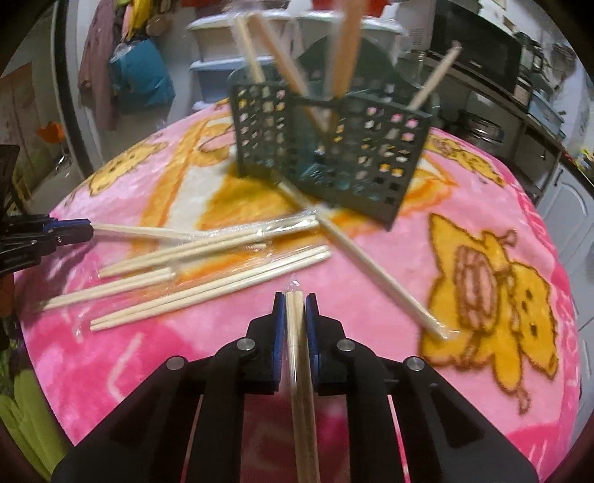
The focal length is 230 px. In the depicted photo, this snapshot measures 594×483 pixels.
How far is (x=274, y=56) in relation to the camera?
11.9cm

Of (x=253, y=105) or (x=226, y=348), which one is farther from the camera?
(x=253, y=105)

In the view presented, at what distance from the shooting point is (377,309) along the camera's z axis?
0.462ft

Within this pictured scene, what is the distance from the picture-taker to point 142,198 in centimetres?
21.7

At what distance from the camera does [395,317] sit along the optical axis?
136 mm

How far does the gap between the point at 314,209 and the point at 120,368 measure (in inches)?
7.89

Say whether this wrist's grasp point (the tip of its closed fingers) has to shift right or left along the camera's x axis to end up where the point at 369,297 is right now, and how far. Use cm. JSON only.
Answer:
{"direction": "right", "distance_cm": 5.0}

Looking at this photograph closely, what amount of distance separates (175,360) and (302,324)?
0.066m

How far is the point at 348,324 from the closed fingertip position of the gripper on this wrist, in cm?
3.5

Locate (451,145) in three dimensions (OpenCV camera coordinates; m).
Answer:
(0.356, -0.224, 0.393)

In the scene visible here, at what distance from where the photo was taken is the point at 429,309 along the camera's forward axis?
0.140 metres

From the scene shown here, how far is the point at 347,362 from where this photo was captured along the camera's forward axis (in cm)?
7.2

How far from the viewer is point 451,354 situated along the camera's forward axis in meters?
0.115

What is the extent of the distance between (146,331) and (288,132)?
0.190 m

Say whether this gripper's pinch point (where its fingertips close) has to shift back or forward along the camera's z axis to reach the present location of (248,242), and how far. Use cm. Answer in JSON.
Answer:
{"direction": "forward", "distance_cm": 3.9}

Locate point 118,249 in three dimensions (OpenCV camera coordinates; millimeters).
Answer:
(-164, 5, 166)

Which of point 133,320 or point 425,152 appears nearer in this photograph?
point 133,320

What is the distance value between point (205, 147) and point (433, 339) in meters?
0.355

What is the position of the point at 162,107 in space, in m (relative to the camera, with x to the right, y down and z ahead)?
(-0.656, -0.674, 0.837)

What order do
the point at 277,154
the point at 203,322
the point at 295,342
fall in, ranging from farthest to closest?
the point at 277,154
the point at 203,322
the point at 295,342

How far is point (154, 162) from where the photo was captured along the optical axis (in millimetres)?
278

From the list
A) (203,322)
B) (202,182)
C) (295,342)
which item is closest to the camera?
(295,342)

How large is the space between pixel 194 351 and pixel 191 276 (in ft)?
0.182

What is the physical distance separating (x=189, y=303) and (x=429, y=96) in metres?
0.249

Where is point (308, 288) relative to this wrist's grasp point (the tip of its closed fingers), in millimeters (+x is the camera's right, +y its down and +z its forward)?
(8, -7, 22)

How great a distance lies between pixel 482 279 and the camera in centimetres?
15.6

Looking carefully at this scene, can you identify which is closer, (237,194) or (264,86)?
(264,86)
